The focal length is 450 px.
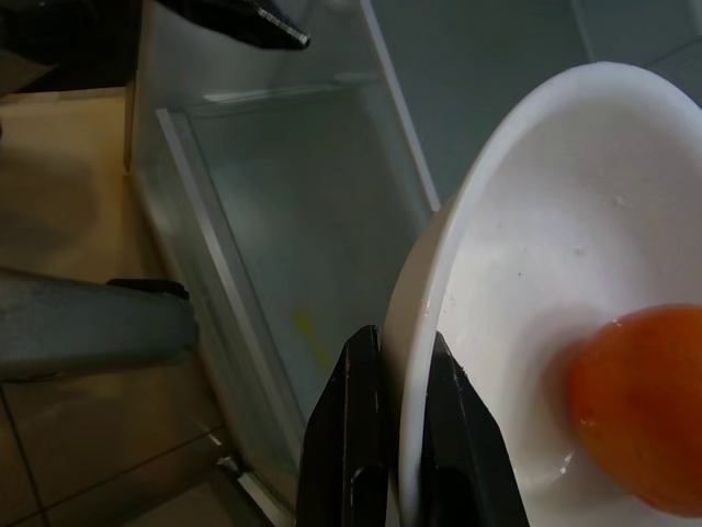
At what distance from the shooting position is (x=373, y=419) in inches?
2.78

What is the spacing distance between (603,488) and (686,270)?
7.6 cm

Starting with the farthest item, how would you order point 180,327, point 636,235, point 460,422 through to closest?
point 180,327, point 636,235, point 460,422

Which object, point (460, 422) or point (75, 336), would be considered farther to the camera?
point (75, 336)

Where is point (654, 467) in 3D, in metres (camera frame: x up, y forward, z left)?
(-0.052, 0.109, -0.075)

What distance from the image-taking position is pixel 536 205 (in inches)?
5.24

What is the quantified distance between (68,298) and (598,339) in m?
0.332

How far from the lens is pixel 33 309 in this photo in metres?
0.291

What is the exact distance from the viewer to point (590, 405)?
0.126m

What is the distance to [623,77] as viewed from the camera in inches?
3.69

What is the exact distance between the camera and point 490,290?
129 millimetres

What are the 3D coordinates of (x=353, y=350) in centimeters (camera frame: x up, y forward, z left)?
(-1.8, 8.5, 0.0)

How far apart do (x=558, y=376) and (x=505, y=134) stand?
3.83 inches

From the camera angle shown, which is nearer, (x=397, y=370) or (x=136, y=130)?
(x=397, y=370)

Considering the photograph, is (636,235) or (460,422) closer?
(460,422)

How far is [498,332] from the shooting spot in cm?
13.1

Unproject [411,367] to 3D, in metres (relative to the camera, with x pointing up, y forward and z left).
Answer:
(-0.017, 0.069, -0.009)

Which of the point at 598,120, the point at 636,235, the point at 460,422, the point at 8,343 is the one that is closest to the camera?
the point at 460,422

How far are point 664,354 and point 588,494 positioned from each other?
0.175ft

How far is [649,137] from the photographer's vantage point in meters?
0.116

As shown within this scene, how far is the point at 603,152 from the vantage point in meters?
0.122

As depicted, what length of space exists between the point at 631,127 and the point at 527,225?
0.037 metres
